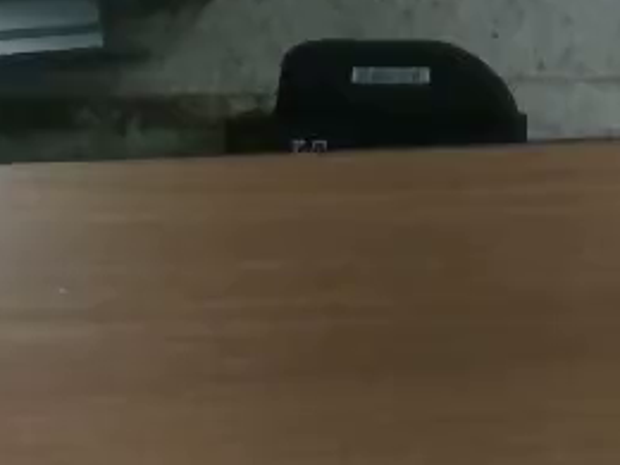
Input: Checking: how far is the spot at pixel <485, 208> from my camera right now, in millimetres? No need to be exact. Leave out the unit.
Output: 526
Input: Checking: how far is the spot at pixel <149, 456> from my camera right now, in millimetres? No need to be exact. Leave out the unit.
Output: 517
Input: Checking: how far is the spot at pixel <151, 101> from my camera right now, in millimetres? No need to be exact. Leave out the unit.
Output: 1216
